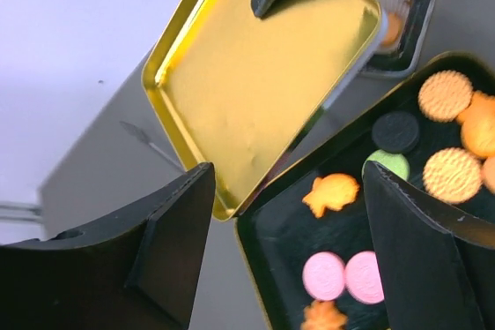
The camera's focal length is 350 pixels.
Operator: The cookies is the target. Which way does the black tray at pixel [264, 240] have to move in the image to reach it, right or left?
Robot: right
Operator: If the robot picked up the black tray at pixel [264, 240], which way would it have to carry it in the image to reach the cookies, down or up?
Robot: up
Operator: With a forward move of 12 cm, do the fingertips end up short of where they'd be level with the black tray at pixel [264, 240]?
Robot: no
